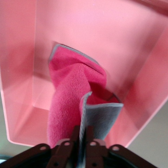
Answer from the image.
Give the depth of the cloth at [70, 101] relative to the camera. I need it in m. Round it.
0.19 m.
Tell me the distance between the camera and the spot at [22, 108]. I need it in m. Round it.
0.31 m.
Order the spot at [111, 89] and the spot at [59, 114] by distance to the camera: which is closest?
The spot at [59, 114].
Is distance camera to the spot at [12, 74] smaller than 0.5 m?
Yes.
